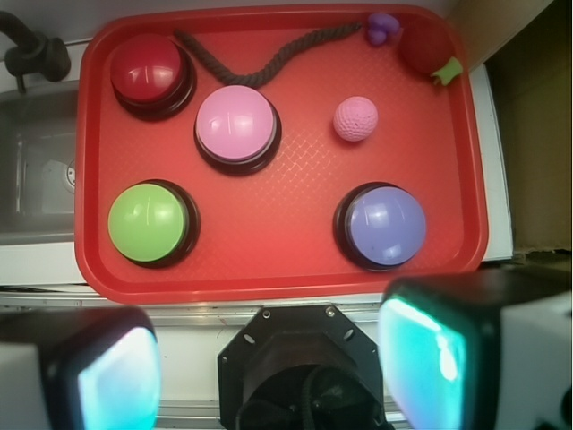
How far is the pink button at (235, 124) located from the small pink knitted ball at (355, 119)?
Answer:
12 centimeters
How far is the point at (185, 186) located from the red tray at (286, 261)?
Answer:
13 centimeters
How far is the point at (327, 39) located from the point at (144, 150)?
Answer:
24 centimeters
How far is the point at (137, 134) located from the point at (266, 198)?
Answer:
16 centimeters
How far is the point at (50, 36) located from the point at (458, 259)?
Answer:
53 centimeters
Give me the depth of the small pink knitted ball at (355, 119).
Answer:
30 centimeters
